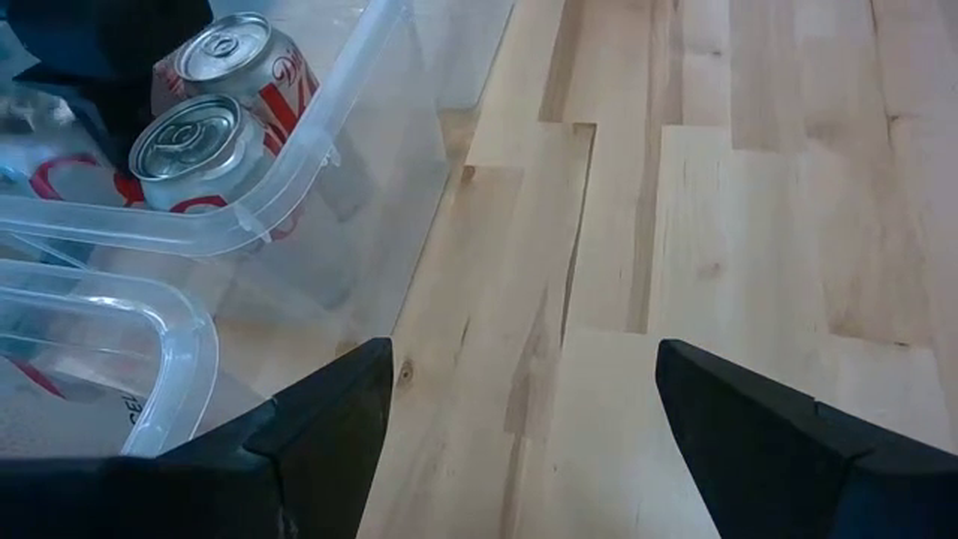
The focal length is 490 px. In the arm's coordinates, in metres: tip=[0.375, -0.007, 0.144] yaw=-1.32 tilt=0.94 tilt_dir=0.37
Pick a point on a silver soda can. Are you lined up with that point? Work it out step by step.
Silver soda can: pixel (241, 60)
Spot straight below the gripper: (556, 480)
Gap right in the picture ~ -0.137 m
Gap up in the picture ~ 0.178 m
Picture right, in the arm's axes = (cos(yaw), sin(yaw)) = (cos(-1.32), sin(-1.32)) = (0.248, -0.969)
Picture up, in the arm's axes = (-sin(yaw), cos(yaw)) = (0.969, 0.248)
Move = gap right * picture right + gap up * picture up = -0.137 * (0.248, -0.969) + 0.178 * (0.969, 0.248) = (0.139, 0.177) m
New position = tip + move = (0.375, -0.007) + (0.139, 0.177) = (0.514, 0.170) m
Length of the move = sqrt(0.139**2 + 0.177**2) = 0.225 m
Lined up (within 0.02 m)? 0.225 >= 0.02, so no
